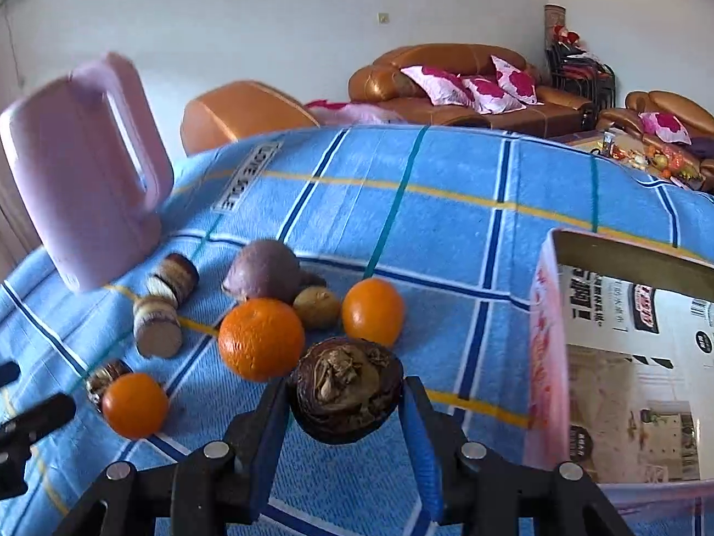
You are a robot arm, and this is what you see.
Question: If the rule is 'grab the small brown fruit located at x=317, y=307 unless it is closer to the camera than the dark brown wrinkled fruit located at x=347, y=395', should the small brown fruit located at x=317, y=307 be grabbed?
Answer: Yes.

Question: If the screen darkens row by row starting at the top, which of the small brown fruit located at x=317, y=307 or the dark brown wrinkled fruit located at x=347, y=395 goes dark first?
Answer: The small brown fruit.

Question: If the open pink box located at x=546, y=359 were pushed a little toward the left edge of the frame, would it get farther from the centre?
Answer: No.

Question: Suppose the dark brown wrinkled fruit located at x=347, y=395 and the small brown fruit located at x=317, y=307 traded spots. Would the dark brown wrinkled fruit located at x=347, y=395 then be farther from the camera than the small brown fruit located at x=317, y=307?
Answer: Yes.

